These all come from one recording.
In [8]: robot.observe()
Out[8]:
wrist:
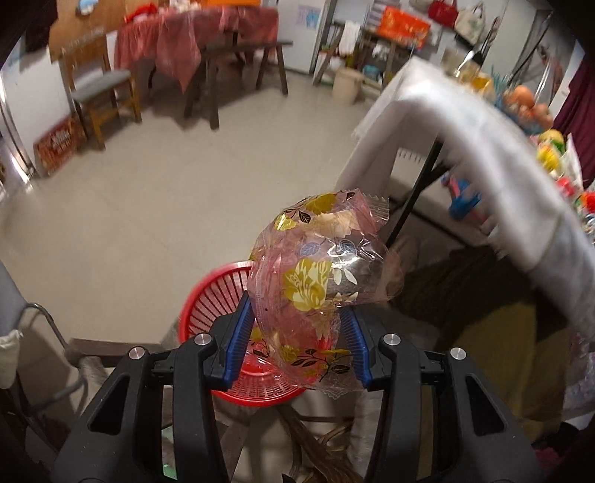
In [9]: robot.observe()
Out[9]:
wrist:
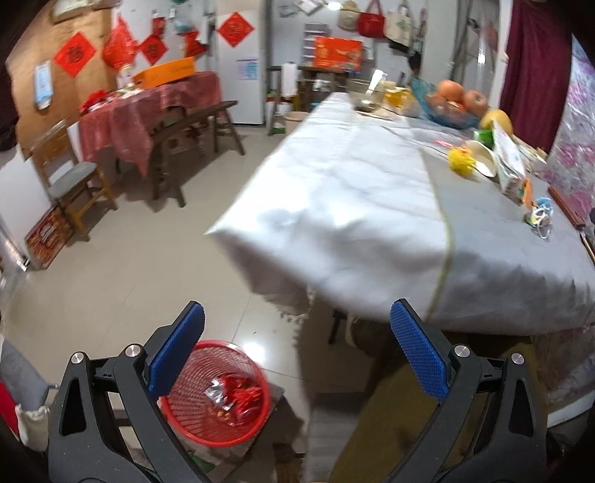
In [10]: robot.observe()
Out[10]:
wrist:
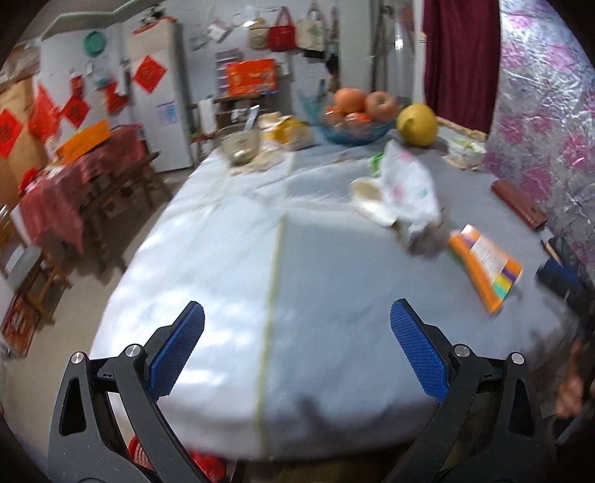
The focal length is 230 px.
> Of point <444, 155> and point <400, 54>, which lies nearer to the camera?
Point <444, 155>.
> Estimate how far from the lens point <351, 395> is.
14.3 cm.
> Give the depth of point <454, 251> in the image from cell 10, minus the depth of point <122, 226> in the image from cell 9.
-95.2 cm.
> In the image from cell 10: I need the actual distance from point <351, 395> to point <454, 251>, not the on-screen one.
22.1 cm.
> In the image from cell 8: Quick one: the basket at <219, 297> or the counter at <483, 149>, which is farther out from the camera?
The basket.
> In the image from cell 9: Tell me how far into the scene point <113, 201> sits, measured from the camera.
128.9 cm.
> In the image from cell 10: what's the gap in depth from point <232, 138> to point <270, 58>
132.4 cm.
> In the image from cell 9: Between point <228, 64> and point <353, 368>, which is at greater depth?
Point <228, 64>.
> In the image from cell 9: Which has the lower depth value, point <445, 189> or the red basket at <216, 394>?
Point <445, 189>.
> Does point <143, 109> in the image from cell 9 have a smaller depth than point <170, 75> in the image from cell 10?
Yes.
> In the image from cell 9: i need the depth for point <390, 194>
22.6 cm.
